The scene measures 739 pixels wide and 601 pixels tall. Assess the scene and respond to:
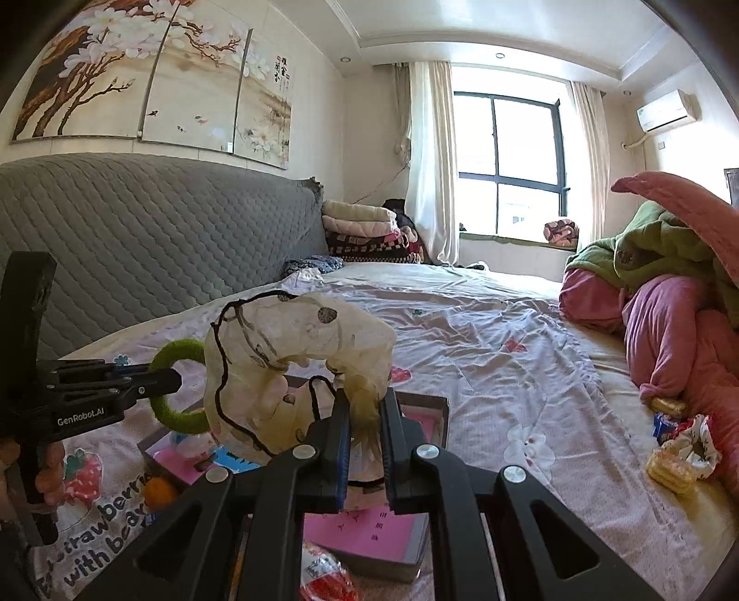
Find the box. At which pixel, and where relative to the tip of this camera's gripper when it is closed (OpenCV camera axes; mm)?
[434,416], offset (83, 79, 204)

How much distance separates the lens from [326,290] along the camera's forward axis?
98.8 cm

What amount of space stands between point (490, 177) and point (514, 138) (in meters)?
0.673

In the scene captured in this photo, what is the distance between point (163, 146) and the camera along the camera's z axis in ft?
2.638

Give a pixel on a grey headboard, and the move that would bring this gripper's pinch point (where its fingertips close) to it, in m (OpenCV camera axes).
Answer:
[138, 245], offset (-0.707, -0.278, 0.512)

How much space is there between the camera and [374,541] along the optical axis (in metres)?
0.174

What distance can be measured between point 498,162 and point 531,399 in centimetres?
348.3

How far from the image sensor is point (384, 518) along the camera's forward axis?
0.649ft

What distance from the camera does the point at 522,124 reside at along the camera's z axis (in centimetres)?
250.6

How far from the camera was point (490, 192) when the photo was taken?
2945mm

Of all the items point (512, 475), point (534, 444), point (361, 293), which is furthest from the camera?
point (361, 293)

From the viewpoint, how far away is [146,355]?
471 millimetres

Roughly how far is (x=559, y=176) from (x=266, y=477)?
3.930 meters

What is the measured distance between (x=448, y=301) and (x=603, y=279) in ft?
1.658

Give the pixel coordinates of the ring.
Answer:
(181, 422)

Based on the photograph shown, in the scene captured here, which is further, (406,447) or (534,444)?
(534,444)

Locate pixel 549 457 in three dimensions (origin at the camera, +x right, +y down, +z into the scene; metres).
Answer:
(0.209, 0.153, 0.250)

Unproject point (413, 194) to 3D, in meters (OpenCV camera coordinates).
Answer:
(0.440, -1.220, 2.460)

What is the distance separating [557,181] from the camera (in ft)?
8.527
